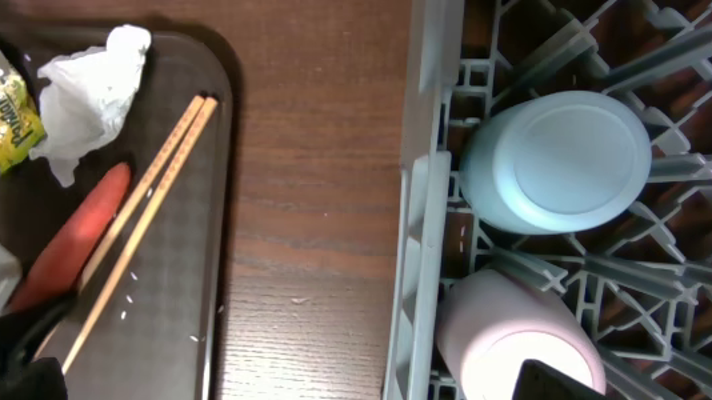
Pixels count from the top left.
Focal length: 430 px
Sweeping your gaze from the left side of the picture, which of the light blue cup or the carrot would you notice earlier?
the carrot
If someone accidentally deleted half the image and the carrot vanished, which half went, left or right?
left
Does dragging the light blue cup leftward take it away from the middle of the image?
no
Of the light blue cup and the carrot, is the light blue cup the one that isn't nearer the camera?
no
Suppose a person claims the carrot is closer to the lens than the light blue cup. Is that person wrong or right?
wrong
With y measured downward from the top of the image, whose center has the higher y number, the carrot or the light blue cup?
the carrot
